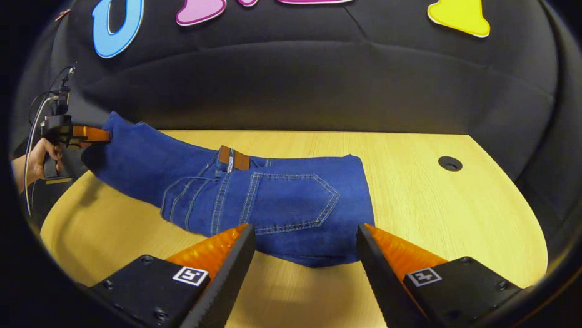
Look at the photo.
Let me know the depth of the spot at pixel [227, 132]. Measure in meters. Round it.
0.55 metres.
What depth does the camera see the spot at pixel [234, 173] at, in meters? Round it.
0.35 metres.
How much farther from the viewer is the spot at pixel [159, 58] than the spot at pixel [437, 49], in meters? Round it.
0.12 metres.
